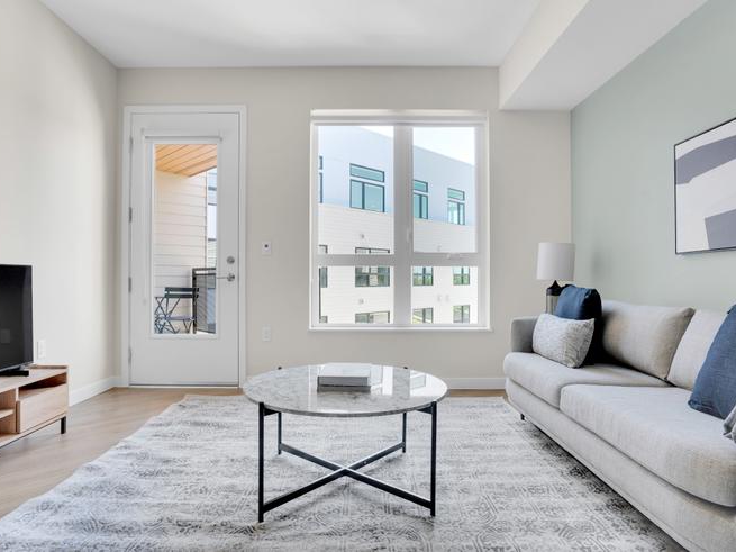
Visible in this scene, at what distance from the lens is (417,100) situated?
3728mm

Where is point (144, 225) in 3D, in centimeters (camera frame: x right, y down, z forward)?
(-185, -42, 370)

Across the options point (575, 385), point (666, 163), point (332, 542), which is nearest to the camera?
point (332, 542)

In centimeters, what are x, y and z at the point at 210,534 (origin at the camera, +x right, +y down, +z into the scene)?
(-54, 89, 155)

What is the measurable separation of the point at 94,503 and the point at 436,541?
132 cm

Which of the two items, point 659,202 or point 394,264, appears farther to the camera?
point 394,264

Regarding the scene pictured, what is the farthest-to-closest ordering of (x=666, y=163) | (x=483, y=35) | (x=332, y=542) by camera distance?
(x=483, y=35) → (x=666, y=163) → (x=332, y=542)

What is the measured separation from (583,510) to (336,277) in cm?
251

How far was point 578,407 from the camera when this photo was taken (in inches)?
77.0

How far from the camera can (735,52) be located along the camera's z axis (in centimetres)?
211

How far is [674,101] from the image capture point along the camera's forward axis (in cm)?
252

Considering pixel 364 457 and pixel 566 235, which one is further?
pixel 566 235

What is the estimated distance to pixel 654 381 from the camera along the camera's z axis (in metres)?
2.15

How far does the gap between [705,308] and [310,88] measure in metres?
3.11

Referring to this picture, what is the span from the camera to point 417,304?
3845 millimetres

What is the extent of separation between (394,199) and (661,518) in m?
2.85

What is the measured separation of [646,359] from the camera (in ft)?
7.38

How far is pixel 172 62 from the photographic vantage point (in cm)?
361

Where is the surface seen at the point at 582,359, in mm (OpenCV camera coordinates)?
(1154, 447, 2441)

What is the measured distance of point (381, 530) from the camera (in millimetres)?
1591

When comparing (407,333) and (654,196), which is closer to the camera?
(654,196)

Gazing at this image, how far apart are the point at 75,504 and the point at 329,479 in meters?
0.99

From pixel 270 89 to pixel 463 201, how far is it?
1871 mm
